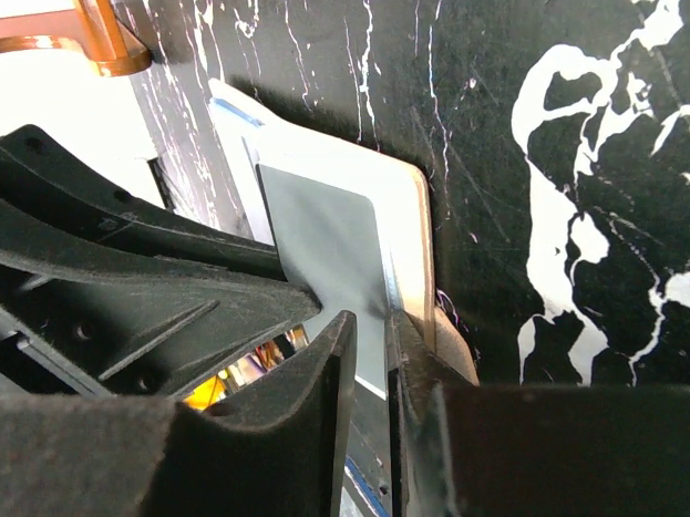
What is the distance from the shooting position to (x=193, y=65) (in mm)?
274

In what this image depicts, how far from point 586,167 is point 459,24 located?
0.036 metres

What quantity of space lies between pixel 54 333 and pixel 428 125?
141mm

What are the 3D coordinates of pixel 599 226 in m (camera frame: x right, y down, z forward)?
(0.042, -0.005, 0.075)

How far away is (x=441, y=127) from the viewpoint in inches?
4.01

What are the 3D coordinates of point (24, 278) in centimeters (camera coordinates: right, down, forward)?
(-10.3, 0.6, 16.5)

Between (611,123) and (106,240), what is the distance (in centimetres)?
16.8

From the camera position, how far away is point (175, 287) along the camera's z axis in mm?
170

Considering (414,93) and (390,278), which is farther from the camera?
(390,278)

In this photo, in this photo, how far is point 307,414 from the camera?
0.267 ft

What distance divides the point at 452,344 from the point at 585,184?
0.218 ft

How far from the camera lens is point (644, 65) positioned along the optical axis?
0.194 feet

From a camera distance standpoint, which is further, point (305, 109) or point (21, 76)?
point (21, 76)

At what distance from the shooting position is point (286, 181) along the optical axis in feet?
0.522

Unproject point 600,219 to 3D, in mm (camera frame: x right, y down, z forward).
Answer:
(41, -6, 74)

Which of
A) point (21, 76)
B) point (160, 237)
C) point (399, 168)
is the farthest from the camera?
point (21, 76)

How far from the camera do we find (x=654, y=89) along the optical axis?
59mm

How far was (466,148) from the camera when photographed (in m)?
0.097

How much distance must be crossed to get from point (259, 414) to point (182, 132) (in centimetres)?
35.7

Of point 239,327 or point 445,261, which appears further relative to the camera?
point 239,327

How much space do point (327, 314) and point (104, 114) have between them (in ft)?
1.766

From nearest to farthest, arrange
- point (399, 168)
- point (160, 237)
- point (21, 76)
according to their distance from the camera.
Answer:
point (399, 168) → point (160, 237) → point (21, 76)

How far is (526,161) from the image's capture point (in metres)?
0.083
